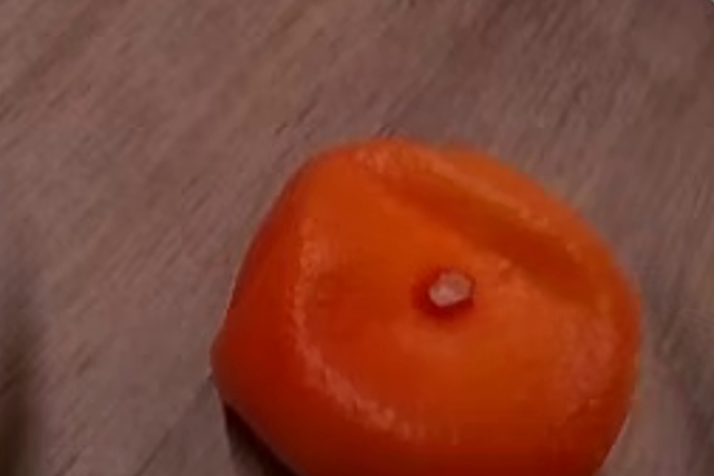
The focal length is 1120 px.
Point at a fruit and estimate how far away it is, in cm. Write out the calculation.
Position in the image: (429, 338)
Opposite edges: (258, 232), (604, 454)
Span in pixels = sqrt((604 - 258)^2 + (454 - 232)^2) = 411 px
Real span ≈ 3.8 cm
Depth = focal length * real span / span in pixels = 1120 * 3.8 / 411 = 10.4 cm
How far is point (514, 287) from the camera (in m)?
0.105
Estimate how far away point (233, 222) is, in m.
0.136
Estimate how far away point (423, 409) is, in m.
0.100
